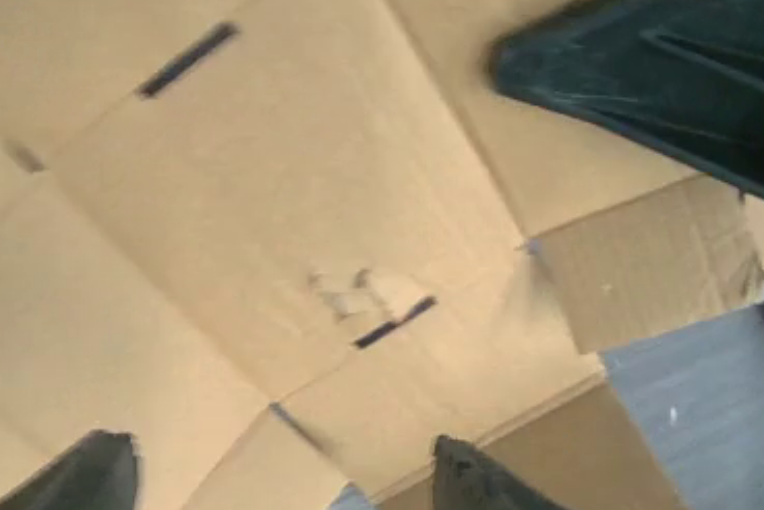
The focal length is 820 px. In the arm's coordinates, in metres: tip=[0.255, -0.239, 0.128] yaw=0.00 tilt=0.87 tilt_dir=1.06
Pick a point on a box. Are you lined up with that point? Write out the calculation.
Box: pixel (195, 189)
Where the gripper would land if lowered vertically: (91, 370)
Error right in the image ≈ 0.025 m
Error up in the image ≈ 0.053 m
Image right, in the arm's axes = (cos(yaw), sin(yaw)) = (cos(0.00), sin(0.00)) = (1.000, 0.000)
Image up, in the arm's axes = (-sin(yaw), cos(yaw)) = (0.000, 1.000)
Move = error right × image right + error up × image up = 0.025 × (1.000, 0.000) + 0.053 × (0.000, 1.000) = (0.025, 0.053) m
Target = tip + move = (0.255, -0.239) + (0.025, 0.053) = (0.280, -0.186) m
Length of the move = √(0.025² + 0.053²) = 0.059 m
Lined up (within 0.02 m)? 0.059 ≥ 0.02, so no
